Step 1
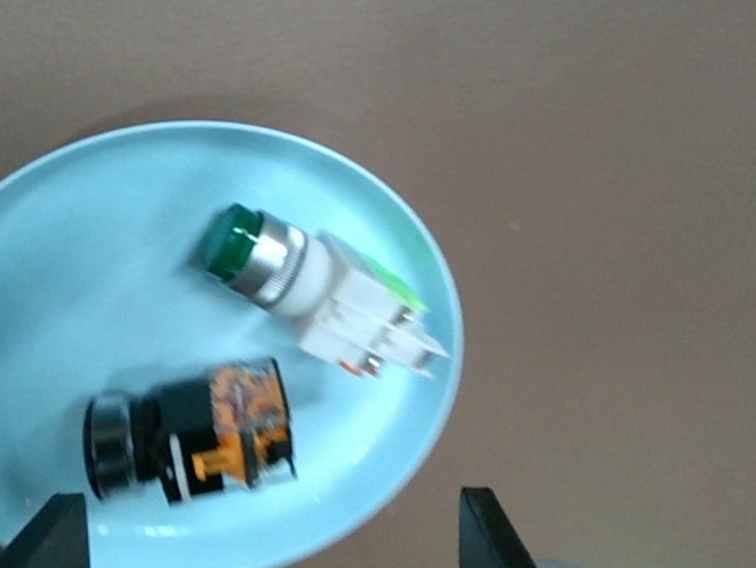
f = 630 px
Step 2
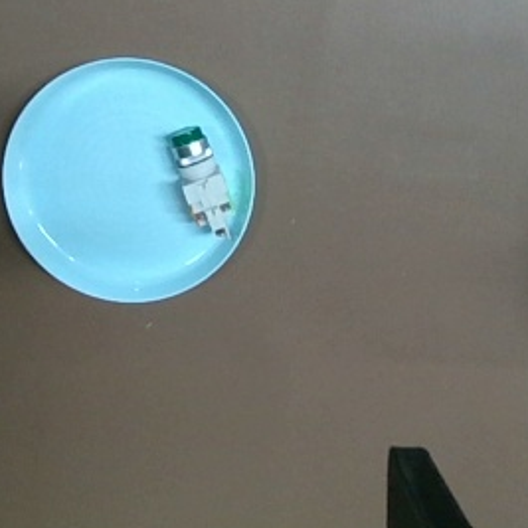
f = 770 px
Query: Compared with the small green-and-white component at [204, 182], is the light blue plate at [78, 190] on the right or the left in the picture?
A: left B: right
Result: A: left
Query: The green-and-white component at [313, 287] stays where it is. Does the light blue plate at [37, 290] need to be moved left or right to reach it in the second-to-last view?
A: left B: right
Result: B: right
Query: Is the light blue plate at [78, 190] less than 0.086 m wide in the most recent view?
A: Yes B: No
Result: B: No
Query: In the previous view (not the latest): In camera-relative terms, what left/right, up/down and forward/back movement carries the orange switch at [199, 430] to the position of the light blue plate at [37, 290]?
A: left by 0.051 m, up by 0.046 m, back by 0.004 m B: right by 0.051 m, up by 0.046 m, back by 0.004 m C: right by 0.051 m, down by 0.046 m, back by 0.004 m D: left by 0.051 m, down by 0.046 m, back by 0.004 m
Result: A: left by 0.051 m, up by 0.046 m, back by 0.004 m
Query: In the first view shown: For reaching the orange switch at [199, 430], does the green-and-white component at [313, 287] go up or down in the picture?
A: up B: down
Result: B: down
